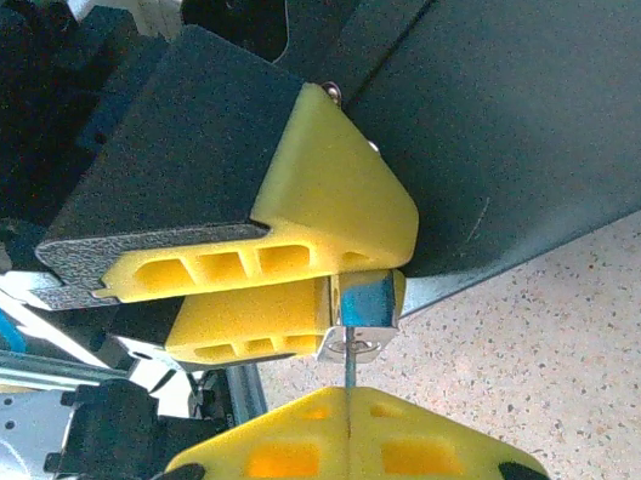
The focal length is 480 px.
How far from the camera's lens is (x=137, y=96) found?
93mm

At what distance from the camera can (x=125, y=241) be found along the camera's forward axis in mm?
80

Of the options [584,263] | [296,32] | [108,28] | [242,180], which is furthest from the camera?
[584,263]

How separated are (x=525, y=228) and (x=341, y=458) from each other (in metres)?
0.061

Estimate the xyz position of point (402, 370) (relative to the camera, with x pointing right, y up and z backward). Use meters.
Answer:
(0.056, -0.088, -0.319)

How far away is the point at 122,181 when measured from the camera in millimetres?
84

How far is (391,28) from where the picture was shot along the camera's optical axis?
10.6cm

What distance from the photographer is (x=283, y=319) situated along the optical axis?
0.125 m

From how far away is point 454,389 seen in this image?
281mm

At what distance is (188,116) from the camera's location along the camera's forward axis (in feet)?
0.298

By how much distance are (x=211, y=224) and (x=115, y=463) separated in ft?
1.225

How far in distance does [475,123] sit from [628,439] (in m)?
0.183

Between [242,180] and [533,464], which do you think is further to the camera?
[242,180]

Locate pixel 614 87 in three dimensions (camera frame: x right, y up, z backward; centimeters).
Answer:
(4.9, 2.5, -7.6)

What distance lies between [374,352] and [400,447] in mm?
50

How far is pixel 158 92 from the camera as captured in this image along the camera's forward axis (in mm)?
94

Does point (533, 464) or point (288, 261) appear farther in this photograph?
point (288, 261)

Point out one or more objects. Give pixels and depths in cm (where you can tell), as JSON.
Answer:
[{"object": "speckled beige table", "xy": [633, 341], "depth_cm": 21.1}, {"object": "key", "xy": [350, 366]}, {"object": "padlock", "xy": [366, 307], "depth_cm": 10.2}]
